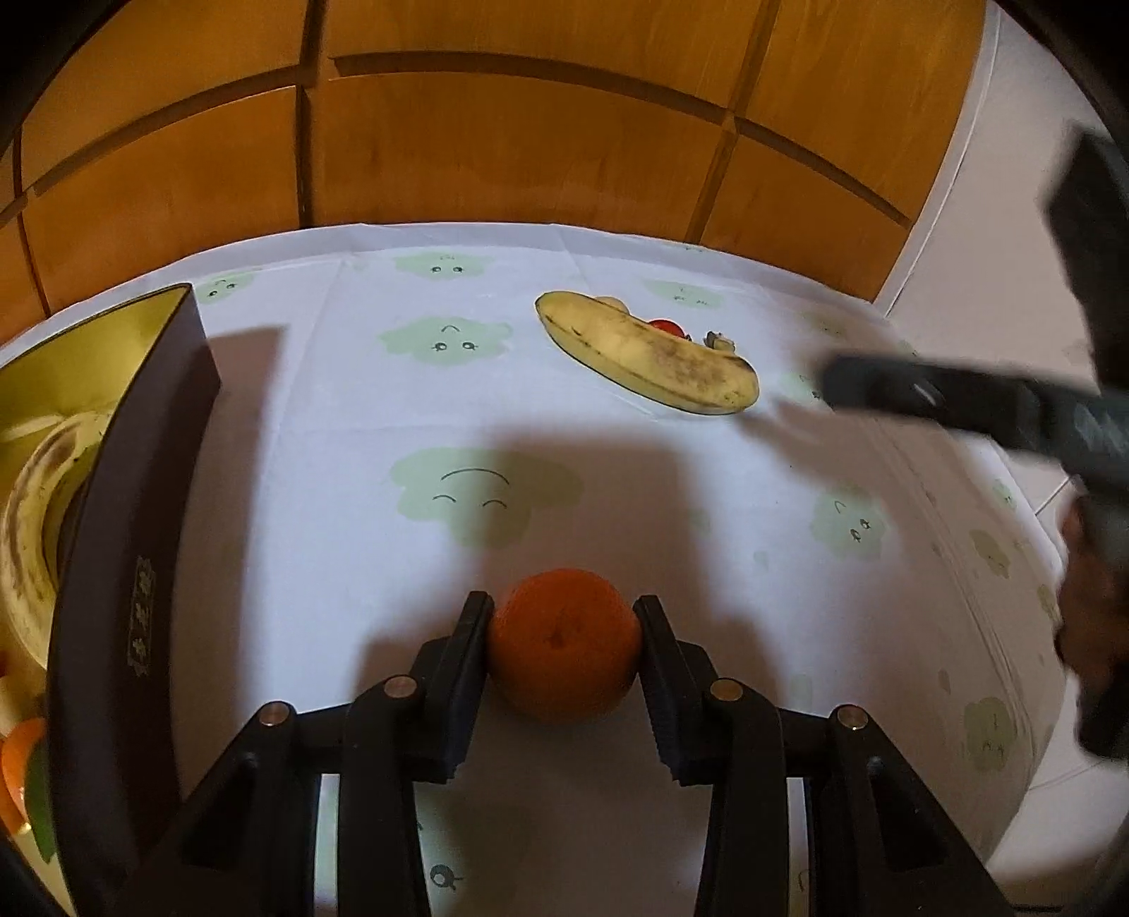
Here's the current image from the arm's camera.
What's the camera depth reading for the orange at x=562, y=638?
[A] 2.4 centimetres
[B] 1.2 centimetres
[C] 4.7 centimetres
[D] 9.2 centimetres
[D]
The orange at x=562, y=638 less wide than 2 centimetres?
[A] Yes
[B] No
[B]
